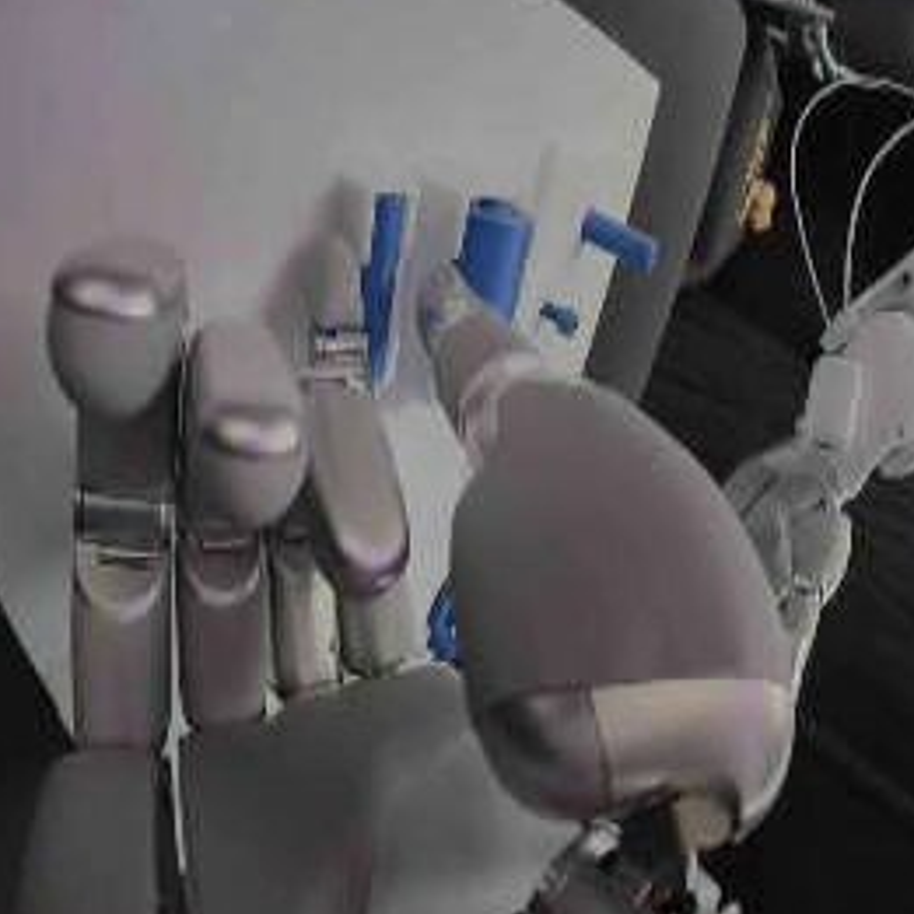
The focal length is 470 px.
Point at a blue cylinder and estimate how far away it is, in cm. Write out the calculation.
Location: (495, 239)
Endpoints: (459, 249), (524, 264)
Span in pixels = sqrt((524 - 459)**2 + (264 - 249)**2) = 67 px
Real span ~ 2.2 cm
Depth = focal length * real span / span in pixels = 470 * 2.2 / 67 = 15.4 cm
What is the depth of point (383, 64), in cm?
12.1
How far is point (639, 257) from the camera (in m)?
0.220
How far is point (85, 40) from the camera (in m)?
0.067
